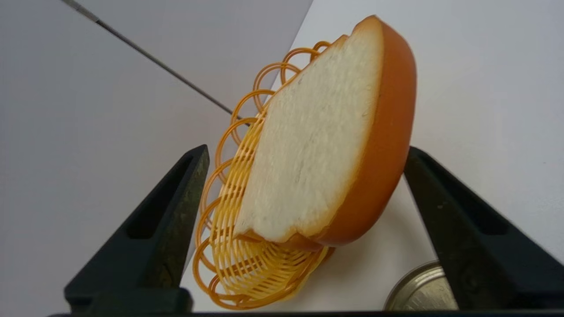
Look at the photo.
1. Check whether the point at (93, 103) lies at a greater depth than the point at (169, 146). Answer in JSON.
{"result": false}
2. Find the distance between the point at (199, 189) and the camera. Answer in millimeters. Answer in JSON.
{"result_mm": 109}
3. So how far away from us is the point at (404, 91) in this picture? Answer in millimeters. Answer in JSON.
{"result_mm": 105}
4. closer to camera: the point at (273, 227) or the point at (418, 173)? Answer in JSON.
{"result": "point at (418, 173)"}
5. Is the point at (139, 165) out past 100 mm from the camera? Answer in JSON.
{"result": true}
